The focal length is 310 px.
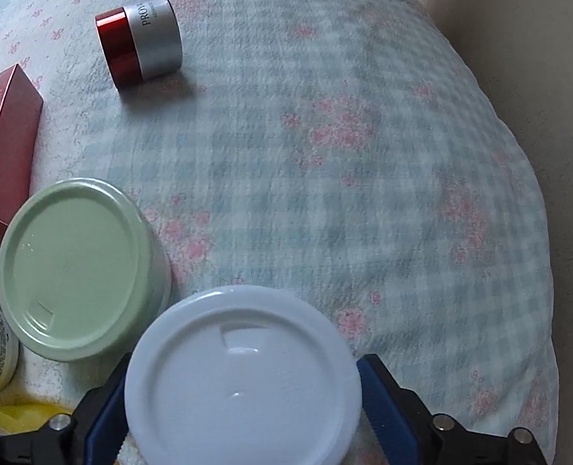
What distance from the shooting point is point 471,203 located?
170 mm

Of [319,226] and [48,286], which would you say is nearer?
[48,286]

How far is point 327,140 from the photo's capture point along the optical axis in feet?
0.529

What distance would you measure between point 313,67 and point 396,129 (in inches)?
2.53

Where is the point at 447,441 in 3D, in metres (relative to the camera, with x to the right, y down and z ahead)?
(0.046, 0.053, 0.061)

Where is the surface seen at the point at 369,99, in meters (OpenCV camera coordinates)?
(0.053, -0.084, 0.178)

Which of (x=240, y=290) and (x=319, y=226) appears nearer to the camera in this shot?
(x=240, y=290)

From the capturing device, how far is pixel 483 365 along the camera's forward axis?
137 mm

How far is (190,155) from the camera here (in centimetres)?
14.6

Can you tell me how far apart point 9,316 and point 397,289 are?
167 millimetres

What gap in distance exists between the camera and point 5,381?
0.086 m

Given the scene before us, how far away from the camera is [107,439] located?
61 mm

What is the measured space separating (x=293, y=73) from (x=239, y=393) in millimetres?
174

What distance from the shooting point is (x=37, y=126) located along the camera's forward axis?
137mm

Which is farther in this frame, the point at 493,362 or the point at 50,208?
the point at 493,362

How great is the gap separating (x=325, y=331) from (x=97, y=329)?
7.3 cm

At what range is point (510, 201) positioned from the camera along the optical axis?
18.3 centimetres

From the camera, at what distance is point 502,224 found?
0.172 metres

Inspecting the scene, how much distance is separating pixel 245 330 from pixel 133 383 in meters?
0.037

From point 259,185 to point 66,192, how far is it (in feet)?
0.284

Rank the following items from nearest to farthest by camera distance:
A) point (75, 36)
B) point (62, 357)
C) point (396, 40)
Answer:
1. point (62, 357)
2. point (75, 36)
3. point (396, 40)

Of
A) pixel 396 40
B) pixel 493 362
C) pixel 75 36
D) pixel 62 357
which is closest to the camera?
pixel 62 357

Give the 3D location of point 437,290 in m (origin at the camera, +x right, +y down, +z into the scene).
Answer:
(0.080, 0.027, 0.146)
